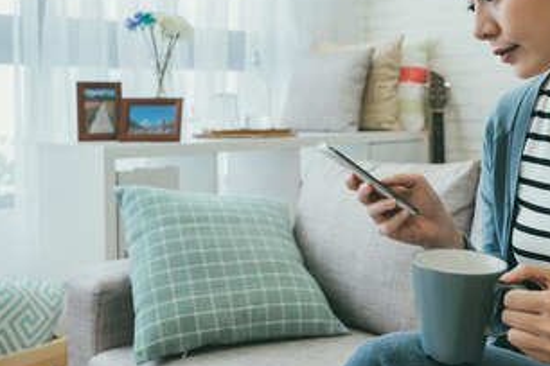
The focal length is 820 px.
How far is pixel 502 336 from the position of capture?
3.56 feet

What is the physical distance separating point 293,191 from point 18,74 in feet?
3.35

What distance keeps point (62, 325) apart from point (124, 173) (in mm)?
518

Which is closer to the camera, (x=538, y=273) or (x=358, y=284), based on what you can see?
(x=538, y=273)

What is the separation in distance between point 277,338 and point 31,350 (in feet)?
2.63

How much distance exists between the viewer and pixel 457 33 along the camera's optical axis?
135 inches

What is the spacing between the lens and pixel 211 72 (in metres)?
3.18

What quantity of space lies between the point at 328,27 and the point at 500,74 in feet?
2.69

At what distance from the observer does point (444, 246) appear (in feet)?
3.62

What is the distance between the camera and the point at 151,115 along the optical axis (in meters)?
2.58

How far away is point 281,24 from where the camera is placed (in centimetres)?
344

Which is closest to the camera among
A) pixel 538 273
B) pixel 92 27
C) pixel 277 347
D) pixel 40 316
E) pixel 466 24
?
pixel 538 273

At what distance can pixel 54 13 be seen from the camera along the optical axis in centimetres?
271

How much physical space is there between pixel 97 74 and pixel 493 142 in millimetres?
1963

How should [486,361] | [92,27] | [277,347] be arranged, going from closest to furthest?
[486,361]
[277,347]
[92,27]

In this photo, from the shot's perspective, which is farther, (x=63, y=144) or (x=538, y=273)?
(x=63, y=144)

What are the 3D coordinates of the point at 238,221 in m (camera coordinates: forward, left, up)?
(1.80, 0.08, -0.08)

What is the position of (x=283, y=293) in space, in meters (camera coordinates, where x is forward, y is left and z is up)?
(1.69, -0.02, -0.23)

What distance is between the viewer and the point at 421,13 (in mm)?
3556

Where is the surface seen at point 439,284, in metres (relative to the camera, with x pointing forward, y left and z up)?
(0.79, -0.16, -0.10)

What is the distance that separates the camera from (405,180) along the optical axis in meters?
1.08

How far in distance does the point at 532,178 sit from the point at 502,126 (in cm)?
10
